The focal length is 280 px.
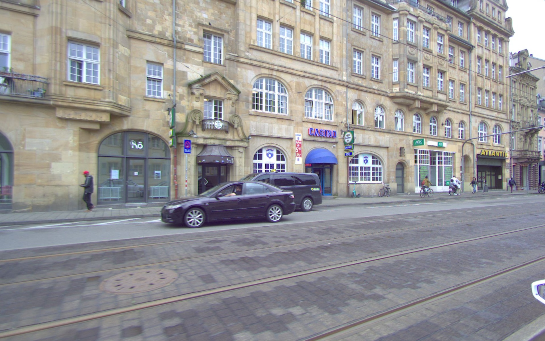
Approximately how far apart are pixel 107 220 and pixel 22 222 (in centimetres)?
284

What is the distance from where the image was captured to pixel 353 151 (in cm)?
2227

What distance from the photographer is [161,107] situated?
587 inches

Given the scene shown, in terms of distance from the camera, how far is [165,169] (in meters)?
17.0

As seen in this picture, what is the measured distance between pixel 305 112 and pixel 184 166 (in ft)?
30.9

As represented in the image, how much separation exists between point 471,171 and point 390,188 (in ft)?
45.3

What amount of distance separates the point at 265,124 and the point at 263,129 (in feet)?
1.03

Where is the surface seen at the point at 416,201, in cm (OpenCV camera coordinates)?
(884, 175, 1736)

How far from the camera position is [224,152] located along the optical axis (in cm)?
1560

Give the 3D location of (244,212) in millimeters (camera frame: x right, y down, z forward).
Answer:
(-971, 1253, 9117)

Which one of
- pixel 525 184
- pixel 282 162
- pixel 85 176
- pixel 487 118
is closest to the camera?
pixel 85 176

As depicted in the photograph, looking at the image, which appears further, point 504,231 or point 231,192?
point 231,192

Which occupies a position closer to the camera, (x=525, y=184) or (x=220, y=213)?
(x=220, y=213)

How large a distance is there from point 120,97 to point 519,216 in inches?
681

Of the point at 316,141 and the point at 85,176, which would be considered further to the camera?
the point at 316,141

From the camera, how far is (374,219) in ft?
29.8

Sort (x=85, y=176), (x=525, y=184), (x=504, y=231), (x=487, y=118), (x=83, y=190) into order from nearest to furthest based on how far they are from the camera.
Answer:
(x=504, y=231), (x=85, y=176), (x=83, y=190), (x=487, y=118), (x=525, y=184)

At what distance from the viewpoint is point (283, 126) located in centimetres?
1877

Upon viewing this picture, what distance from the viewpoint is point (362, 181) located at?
22.5 meters

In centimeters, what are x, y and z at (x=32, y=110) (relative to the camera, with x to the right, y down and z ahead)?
(-1033, -253, 1193)

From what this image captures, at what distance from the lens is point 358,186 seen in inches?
876

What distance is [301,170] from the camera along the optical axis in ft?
64.2

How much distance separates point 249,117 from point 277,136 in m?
2.37
